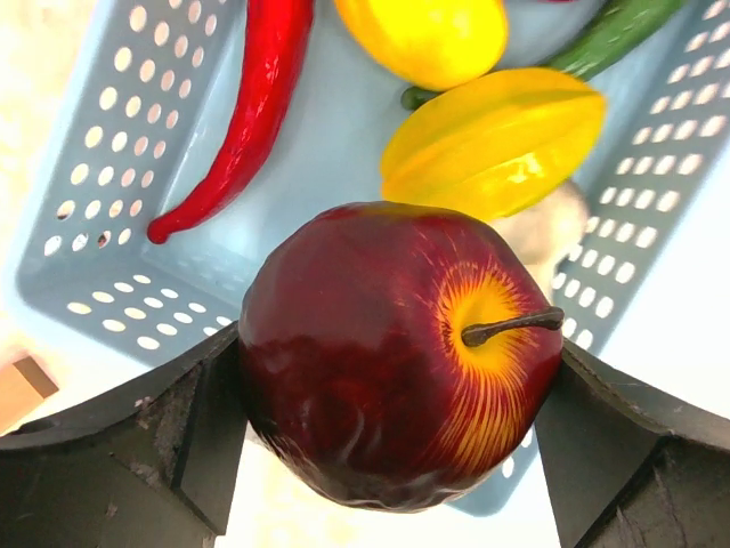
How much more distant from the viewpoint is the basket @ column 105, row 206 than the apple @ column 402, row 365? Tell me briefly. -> The gap is 12.4 cm.
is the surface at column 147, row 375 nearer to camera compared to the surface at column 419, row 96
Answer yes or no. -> yes
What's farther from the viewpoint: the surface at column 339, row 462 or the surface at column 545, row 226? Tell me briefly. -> The more distant is the surface at column 545, row 226.
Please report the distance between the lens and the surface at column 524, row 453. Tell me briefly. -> I'd say 18.8 cm.
